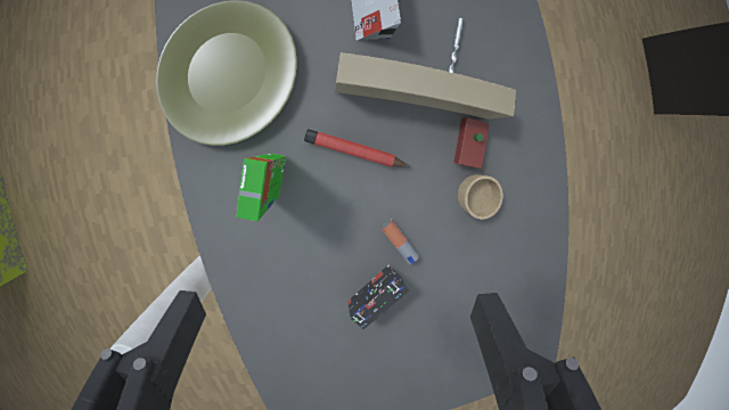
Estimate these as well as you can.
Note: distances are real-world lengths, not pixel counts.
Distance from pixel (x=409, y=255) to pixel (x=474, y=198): 120 mm
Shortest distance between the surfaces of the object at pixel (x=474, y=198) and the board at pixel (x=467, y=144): 9 mm
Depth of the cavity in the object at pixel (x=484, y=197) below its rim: 23 mm
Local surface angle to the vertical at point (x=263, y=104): 67 deg
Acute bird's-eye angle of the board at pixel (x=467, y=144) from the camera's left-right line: 80 deg
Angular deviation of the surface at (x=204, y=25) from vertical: 67 deg
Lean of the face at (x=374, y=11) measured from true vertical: 36 deg
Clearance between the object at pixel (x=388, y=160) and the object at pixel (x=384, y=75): 54 mm
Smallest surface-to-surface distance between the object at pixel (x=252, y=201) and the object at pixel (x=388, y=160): 30 mm
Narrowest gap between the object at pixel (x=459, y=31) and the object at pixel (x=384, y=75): 7 mm
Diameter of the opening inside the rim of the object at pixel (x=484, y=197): 51 mm
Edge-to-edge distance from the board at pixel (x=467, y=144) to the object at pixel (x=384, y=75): 7 mm
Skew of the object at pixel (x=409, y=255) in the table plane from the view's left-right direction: 54 deg
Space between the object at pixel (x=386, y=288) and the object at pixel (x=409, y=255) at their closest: 20 mm
